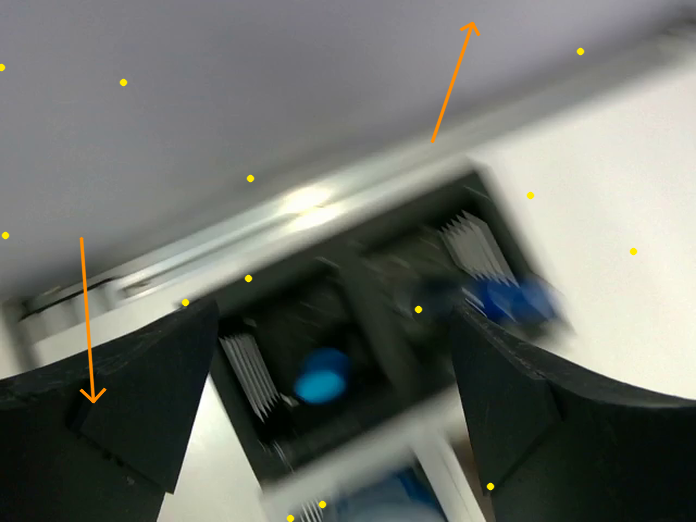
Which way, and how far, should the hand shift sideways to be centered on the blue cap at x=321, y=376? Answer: 9 mm left.
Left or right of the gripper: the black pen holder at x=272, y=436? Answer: That's left.
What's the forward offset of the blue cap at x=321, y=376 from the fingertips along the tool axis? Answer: Still 20 mm.
